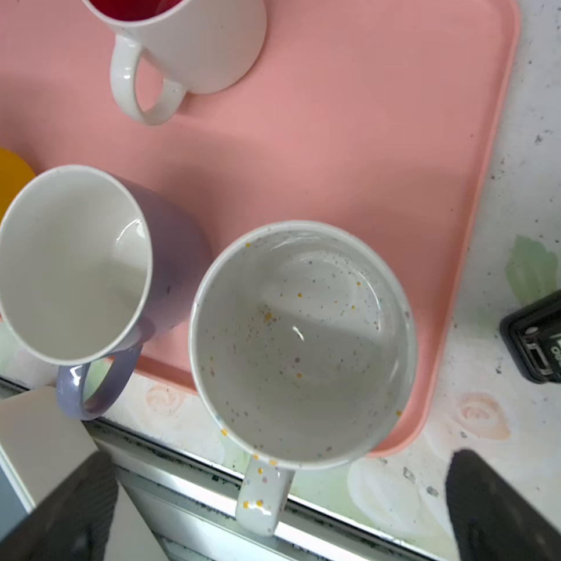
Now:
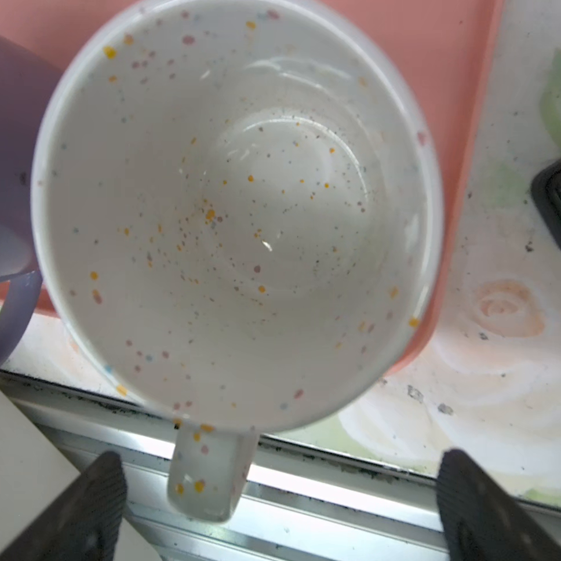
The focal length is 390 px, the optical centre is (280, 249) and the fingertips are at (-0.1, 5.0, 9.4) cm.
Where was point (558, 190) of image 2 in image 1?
[517, 332]
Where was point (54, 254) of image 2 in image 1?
[196, 345]
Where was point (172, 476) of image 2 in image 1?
[241, 496]
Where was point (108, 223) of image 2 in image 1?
[219, 326]
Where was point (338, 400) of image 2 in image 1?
[354, 455]
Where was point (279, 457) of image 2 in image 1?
[295, 518]
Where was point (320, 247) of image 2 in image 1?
[345, 350]
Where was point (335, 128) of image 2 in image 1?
[361, 270]
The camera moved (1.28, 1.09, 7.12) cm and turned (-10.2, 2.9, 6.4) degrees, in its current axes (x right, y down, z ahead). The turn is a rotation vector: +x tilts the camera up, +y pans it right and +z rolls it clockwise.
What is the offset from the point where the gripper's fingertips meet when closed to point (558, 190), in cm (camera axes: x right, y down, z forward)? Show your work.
Same point in image 1: (517, 332)
Lens distortion: small
With the camera's turn undone = (517, 332) rotated by (10.2, -2.9, -6.4) degrees = (491, 236)
Shift in x = 491 - 558 = -67 px
Pixels from centre = 491 - 280 = 211 px
Depth = (focal length * move right - pixels from centre * move ahead) / shift = (390 * 1.28 - 211 * 7.12) / (-67) = (499.2 - 1502.32) / (-67) = -1003.12 / (-67) = 15.0 cm
Right of the camera: about 10.8 cm
Down from the camera: about -2.1 cm
Offset = (right, down, depth) - fingertips = (10.8, -2.1, 15.0) - (-0.1, 5.0, 9.4) = (10.9, -7.1, 5.6) cm
Between the fingers? no
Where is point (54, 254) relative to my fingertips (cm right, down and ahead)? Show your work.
Same point in image 1: (196, 345)
Lens distortion: small
With the camera's turn undone = (196, 345) rotated by (10.2, -2.9, -6.4) degrees = (185, 284)
Shift in x = 185 - 54 = 131 px
Pixels from centre = 185 - 280 = -95 px
Depth = (focal length * move right - pixels from centre * move ahead) / shift = (390 * 1.28 - (-95) * 7.12) / 131 = (499.2 - (-676.4)) / 131 = 1175.6 / 131 = 9.0 cm
Right of the camera = (x - centre x) * depth / focal length = (54 - 280) * 9.0 / 390 = -5.2 cm
Down from the camera = (y - centre y) * depth / focal length = (254 - 249) * 9.0 / 390 = 0.1 cm
Offset = (right, down, depth) - fingertips = (-5.2, 0.1, 9.0) - (-0.1, 5.0, 9.4) = (-5.1, -4.9, -0.4) cm
Between the fingers? no
